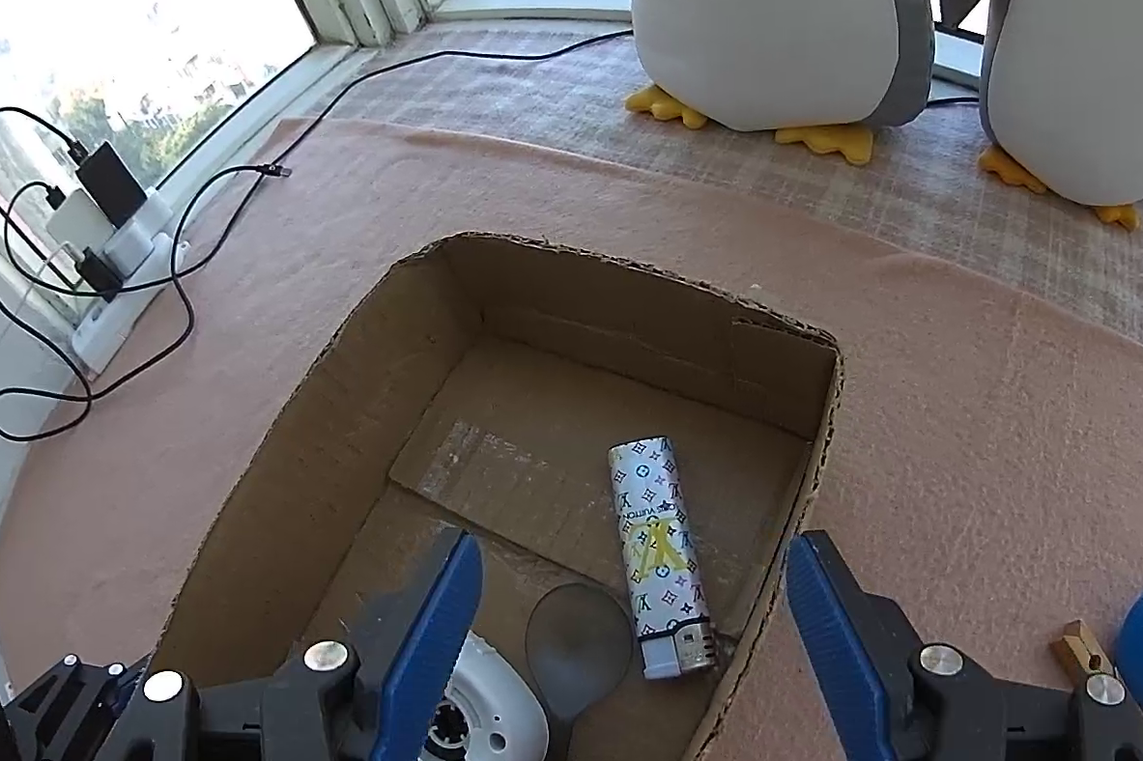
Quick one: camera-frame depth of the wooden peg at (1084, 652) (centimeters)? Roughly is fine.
14
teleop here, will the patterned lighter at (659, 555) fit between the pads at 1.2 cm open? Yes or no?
no
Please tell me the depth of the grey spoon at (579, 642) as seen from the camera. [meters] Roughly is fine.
0.19
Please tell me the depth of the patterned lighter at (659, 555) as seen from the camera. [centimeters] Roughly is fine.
18
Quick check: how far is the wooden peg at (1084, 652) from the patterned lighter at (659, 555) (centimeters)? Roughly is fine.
15
